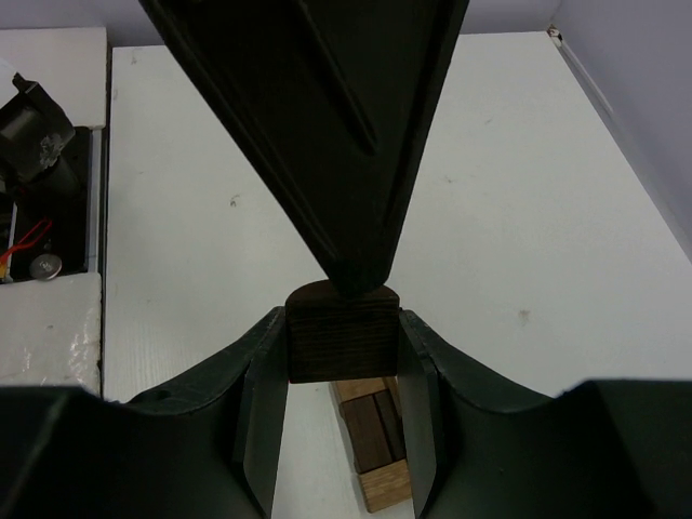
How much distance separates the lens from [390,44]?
83mm

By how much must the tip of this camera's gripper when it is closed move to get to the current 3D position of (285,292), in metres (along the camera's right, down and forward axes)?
(-0.060, 0.016, 0.305)

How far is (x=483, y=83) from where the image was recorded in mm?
655

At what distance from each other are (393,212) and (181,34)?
54mm

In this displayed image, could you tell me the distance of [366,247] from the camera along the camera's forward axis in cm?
10.0

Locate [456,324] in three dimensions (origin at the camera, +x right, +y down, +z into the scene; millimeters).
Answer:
(124, 73, 461)

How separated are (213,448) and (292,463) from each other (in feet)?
1.17

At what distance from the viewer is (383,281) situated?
0.11 meters

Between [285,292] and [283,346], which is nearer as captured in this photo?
[283,346]

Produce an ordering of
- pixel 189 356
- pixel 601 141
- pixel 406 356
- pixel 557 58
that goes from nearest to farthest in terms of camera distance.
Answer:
pixel 406 356 < pixel 189 356 < pixel 601 141 < pixel 557 58

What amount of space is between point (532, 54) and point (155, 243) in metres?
0.66

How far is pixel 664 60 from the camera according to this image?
0.59 m

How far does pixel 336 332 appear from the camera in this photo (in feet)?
0.43

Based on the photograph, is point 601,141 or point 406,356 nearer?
point 406,356

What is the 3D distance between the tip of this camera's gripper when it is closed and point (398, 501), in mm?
275

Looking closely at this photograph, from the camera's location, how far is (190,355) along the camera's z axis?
41.2 centimetres

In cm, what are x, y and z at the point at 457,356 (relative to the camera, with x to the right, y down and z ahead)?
(2.6, 2.3, 9.7)

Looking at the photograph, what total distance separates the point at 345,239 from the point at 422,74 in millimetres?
39

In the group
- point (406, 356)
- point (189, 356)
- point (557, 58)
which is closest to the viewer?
point (406, 356)

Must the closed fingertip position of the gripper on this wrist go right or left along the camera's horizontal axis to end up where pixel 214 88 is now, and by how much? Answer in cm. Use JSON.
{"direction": "left", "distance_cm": 2.3}

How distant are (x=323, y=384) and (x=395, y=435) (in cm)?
8.3

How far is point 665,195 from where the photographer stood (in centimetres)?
60.2

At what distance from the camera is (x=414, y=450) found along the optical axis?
9.9 cm

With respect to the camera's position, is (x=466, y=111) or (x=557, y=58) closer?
(x=466, y=111)

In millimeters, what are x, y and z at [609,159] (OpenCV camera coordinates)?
(389, -143, 614)

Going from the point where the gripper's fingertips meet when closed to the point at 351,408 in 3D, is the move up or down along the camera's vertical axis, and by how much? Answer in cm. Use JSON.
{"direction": "down", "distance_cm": 11.3}

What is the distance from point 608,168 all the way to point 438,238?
302mm
